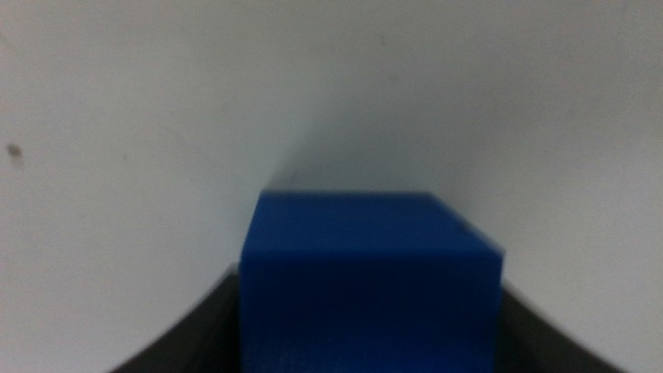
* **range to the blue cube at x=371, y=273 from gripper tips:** 1.1 in
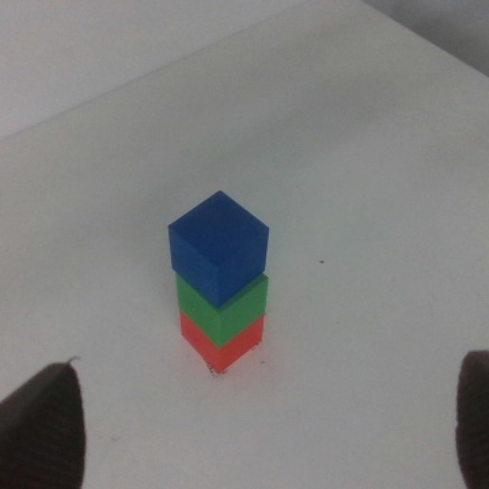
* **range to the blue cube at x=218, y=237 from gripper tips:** 11.6 in
